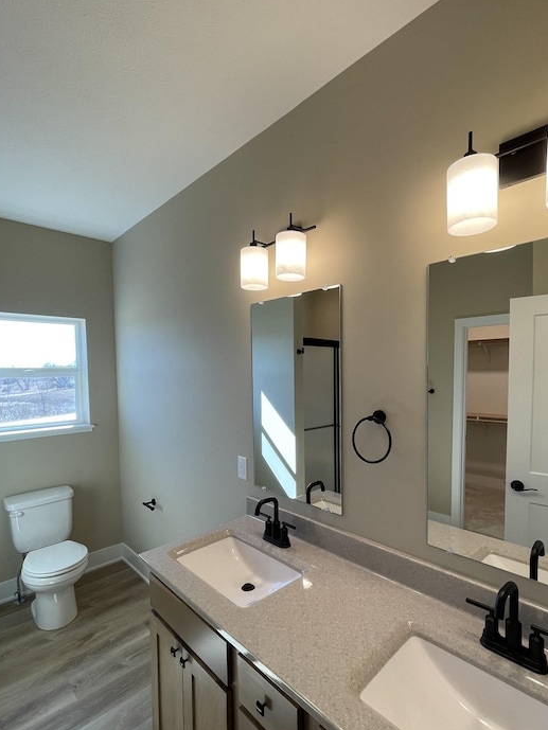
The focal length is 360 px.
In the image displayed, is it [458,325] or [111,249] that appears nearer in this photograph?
[458,325]

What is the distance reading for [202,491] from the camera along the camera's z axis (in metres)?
2.16

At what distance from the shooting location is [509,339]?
983 mm

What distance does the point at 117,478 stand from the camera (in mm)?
3162

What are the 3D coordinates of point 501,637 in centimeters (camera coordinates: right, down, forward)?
(58, 69, 84)

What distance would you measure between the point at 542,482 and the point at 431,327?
1.76ft

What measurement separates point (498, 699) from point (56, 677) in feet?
7.42

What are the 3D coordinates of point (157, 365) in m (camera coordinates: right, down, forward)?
(-0.81, 0.01, 2.61)

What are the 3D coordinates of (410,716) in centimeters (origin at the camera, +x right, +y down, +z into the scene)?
(31, 81, 76)

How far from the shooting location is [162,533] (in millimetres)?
2563

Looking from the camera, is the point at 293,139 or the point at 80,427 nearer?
the point at 293,139

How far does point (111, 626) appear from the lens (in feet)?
7.59

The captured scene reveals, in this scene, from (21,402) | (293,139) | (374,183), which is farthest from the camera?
(21,402)

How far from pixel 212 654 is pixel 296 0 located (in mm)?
1998

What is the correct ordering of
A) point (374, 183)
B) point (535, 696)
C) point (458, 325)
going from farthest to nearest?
point (374, 183)
point (458, 325)
point (535, 696)

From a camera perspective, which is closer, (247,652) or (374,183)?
(247,652)

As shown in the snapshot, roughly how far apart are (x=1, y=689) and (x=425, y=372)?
2.65 metres

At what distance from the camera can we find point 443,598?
1.03m

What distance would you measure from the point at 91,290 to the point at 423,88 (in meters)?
2.75

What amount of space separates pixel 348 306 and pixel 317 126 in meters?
0.75

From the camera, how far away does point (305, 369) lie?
156cm

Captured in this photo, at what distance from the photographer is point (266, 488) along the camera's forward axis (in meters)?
1.74

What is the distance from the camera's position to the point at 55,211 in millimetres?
2638
